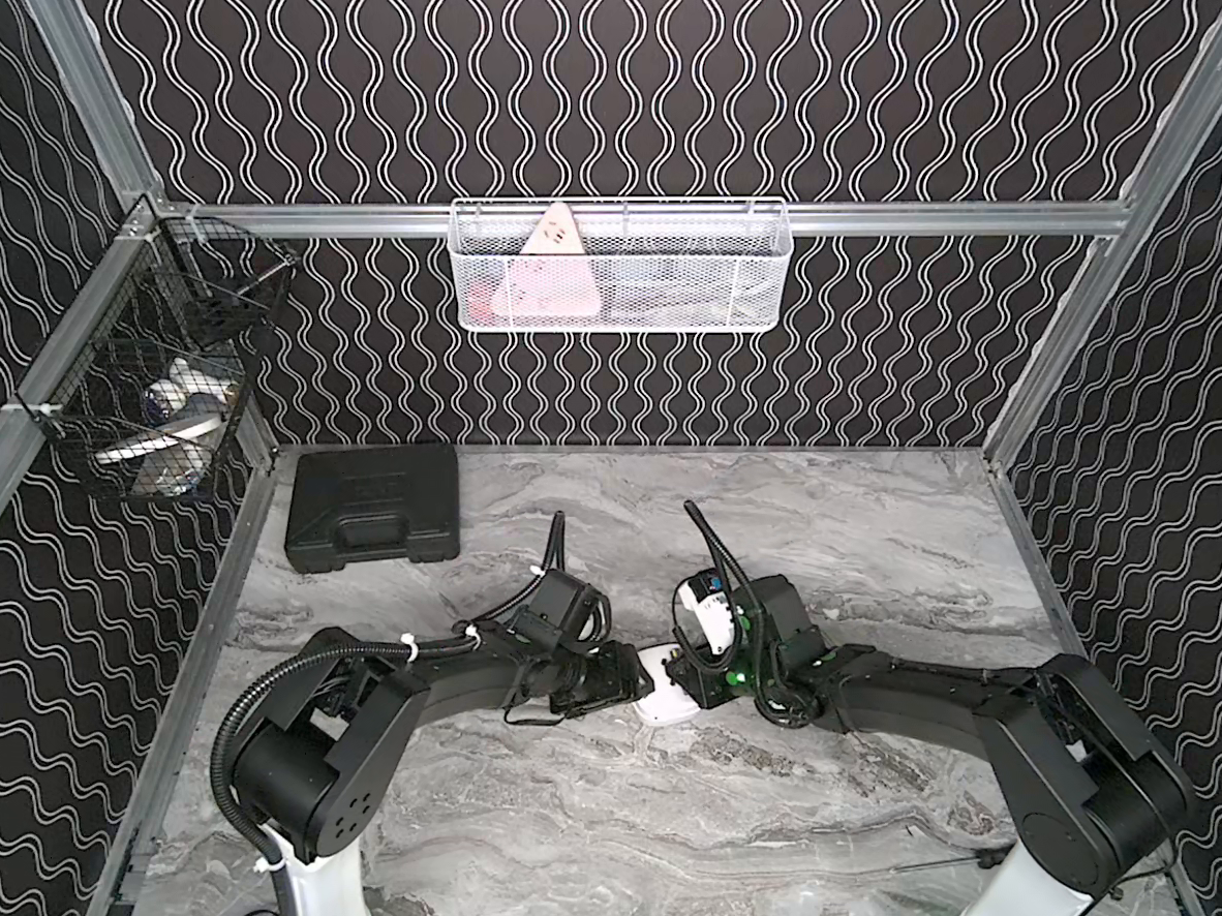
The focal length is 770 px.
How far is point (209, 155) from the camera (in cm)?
91.5
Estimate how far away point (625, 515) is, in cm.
115.5
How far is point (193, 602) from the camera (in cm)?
108.6
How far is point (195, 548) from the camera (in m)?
1.083
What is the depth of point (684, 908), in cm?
81.2
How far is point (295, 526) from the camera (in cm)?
105.3
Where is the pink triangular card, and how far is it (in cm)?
(551, 277), 88.2 cm
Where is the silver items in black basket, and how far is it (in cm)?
(181, 410), 87.7 cm
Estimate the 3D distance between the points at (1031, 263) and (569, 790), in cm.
90.0
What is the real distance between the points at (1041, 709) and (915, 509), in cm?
67.4
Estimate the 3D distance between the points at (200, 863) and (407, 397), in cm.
69.3
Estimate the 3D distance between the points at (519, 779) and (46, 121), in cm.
85.4
